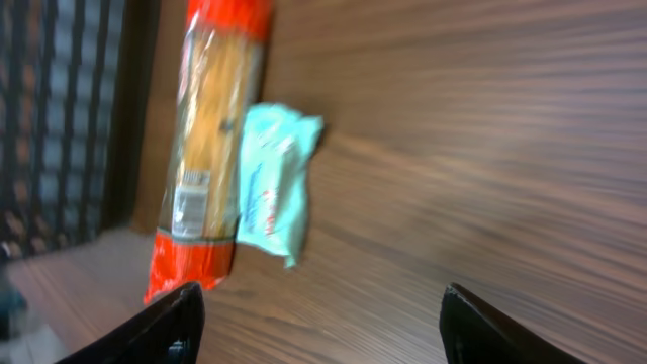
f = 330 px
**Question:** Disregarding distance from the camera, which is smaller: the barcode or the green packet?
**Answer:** barcode

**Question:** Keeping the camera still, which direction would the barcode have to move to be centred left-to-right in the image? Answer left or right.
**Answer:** right

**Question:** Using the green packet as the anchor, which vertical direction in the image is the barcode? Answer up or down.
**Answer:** down

